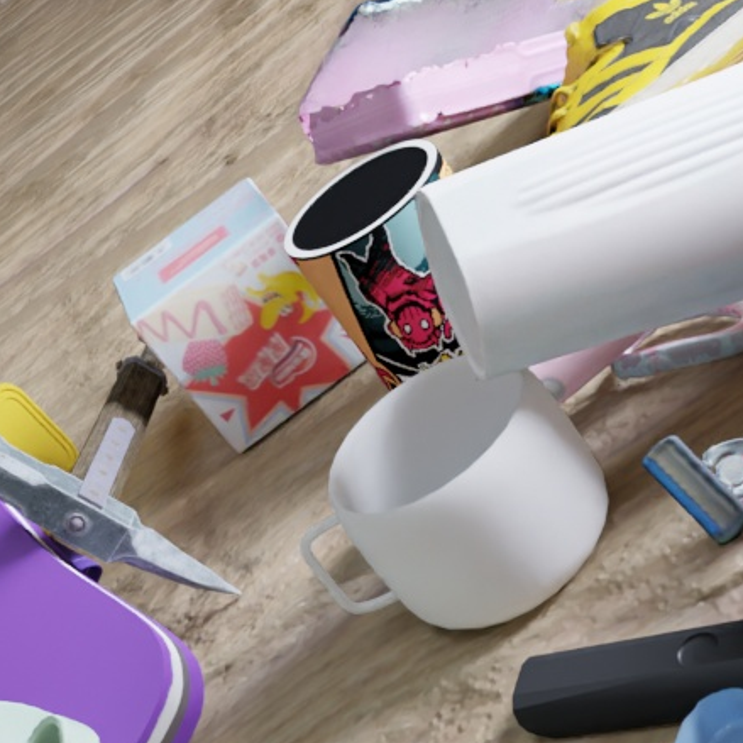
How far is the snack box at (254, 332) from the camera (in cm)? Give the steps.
Endpoints: (175, 228), (306, 406)
Real size ≈ 11.5 cm
Apparent size = √((306 − 175)² + (406 − 228)²) = 221 px
Focal length ≈ 1550 px
Distance = focal length × real size ÷ apparent size = 1550 × 11.5 ÷ 221 = 80.7 cm
